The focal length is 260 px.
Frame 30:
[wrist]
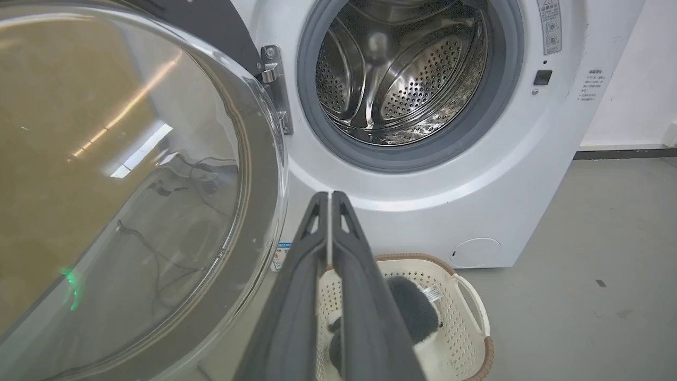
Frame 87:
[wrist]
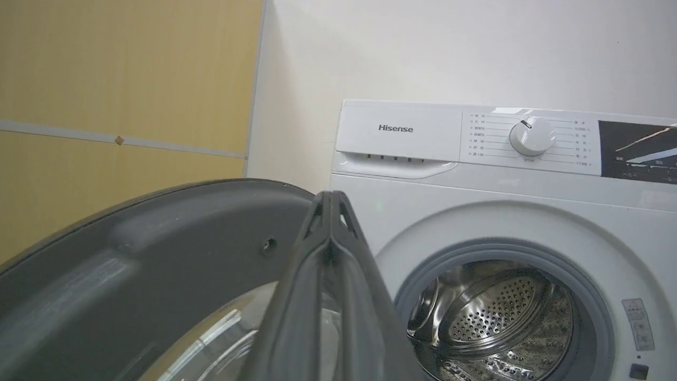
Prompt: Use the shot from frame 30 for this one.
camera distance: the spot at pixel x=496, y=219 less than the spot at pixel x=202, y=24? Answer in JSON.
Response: {"answer": false}

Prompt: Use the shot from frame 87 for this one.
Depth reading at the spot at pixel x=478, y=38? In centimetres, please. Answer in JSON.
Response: {"answer_cm": 87.1}

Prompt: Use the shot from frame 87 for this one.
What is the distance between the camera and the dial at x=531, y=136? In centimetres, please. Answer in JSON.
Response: {"answer_cm": 37.7}

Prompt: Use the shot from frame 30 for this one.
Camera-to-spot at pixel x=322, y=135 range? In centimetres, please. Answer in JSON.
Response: {"answer_cm": 45.9}

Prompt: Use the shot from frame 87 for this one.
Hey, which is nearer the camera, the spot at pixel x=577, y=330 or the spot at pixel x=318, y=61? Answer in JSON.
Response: {"answer": "spot at pixel x=577, y=330"}

